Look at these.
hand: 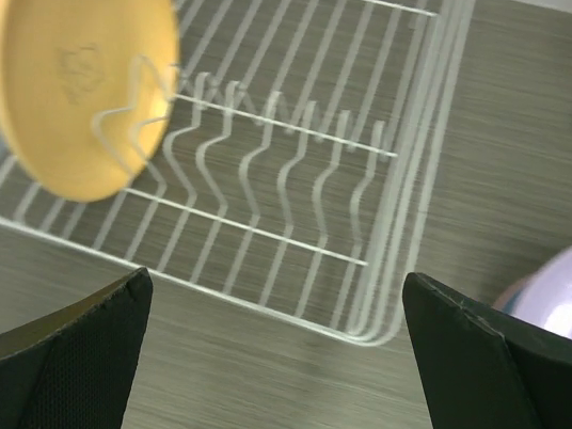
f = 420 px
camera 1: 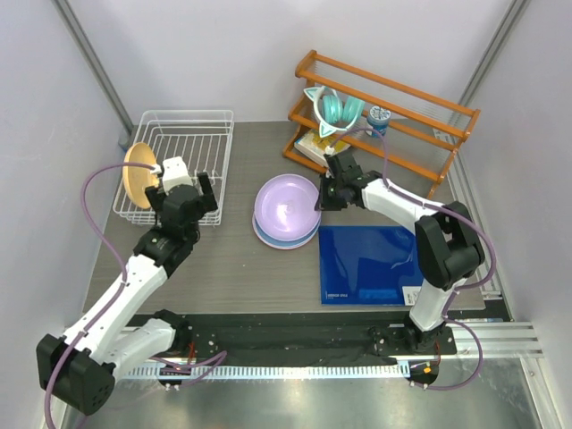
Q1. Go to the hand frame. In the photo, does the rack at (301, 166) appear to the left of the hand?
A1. No

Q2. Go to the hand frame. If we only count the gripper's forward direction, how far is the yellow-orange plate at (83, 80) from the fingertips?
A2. About 0.21 meters

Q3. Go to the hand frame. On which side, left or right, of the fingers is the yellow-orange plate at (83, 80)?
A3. Left

